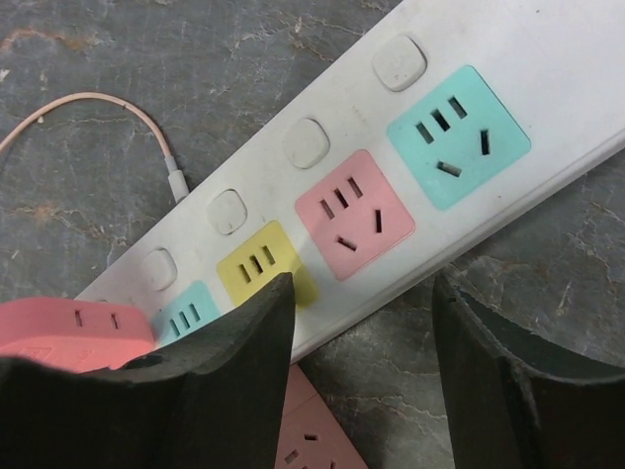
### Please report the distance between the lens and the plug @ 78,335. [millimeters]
140

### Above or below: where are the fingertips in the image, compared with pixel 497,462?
above

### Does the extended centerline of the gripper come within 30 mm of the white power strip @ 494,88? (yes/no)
no

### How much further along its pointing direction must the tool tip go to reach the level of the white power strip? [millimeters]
28

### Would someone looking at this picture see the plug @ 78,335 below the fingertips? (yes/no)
yes

